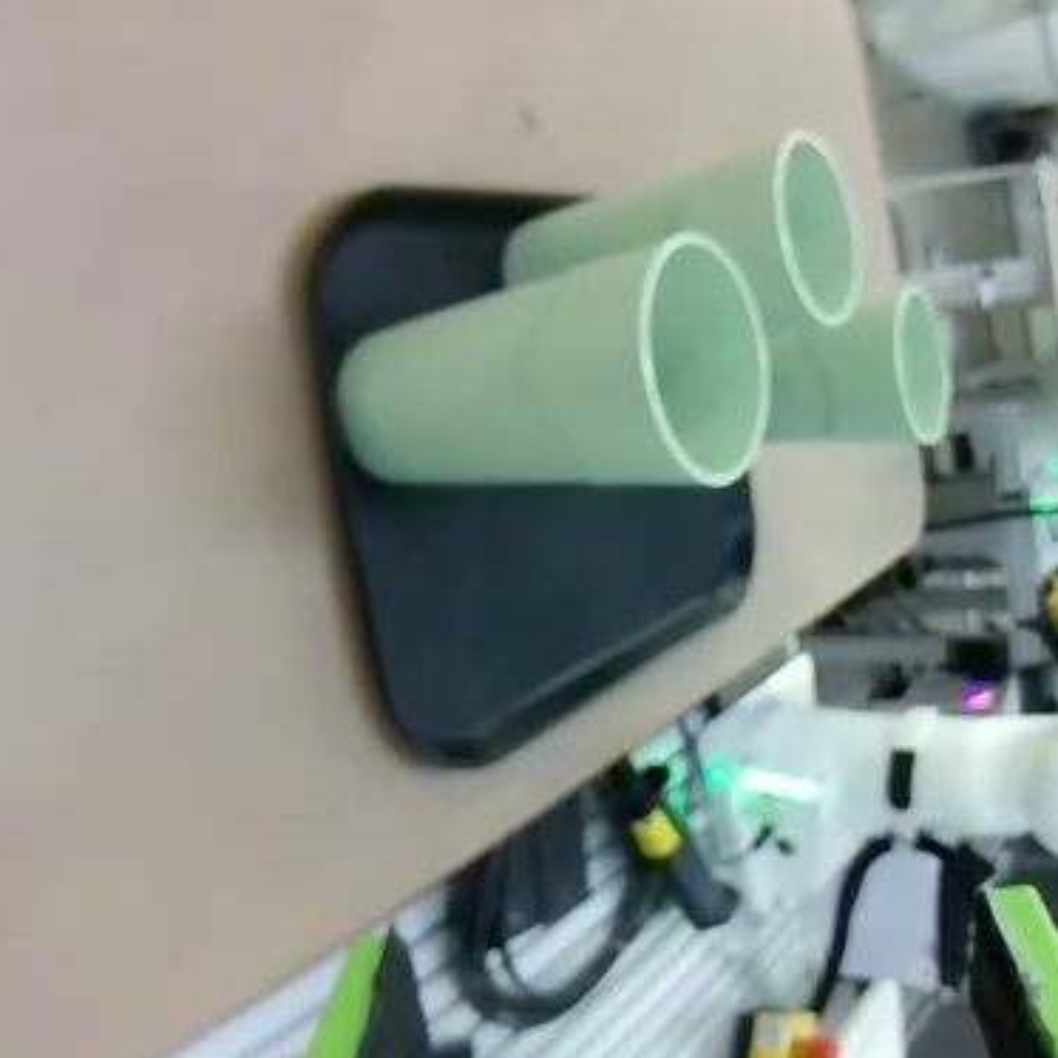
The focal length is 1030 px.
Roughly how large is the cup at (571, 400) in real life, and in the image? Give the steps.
True span ≈ 16.9 cm
Edges: (365, 466), (765, 339)
Apparent span = sqrt((765 - 365)^2 + (466 - 339)^2) = 420 px
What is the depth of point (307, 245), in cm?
40.0
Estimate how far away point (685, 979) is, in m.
0.90
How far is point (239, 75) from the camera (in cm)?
36.7
